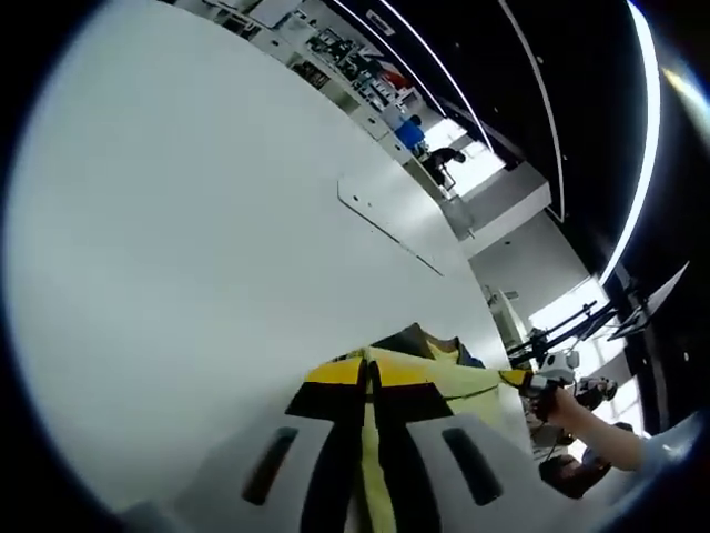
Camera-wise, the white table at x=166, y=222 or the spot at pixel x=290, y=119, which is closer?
For the white table at x=166, y=222 versus the spot at pixel x=290, y=119, closer to the camera is the white table at x=166, y=222.
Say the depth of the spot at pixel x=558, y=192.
The distance from the camera to the spot at pixel x=558, y=192 is 309.9 centimeters.
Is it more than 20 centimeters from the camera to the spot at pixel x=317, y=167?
Yes.
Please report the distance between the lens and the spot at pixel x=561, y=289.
The camera sees the spot at pixel x=561, y=289 at a depth of 337.1 centimeters.
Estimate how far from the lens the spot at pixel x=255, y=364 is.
The spot at pixel x=255, y=364 lies at roughly 10.1 centimeters from the camera.
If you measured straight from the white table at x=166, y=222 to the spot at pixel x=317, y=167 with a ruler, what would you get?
The distance from the white table at x=166, y=222 to the spot at pixel x=317, y=167 is 21.8 centimeters.
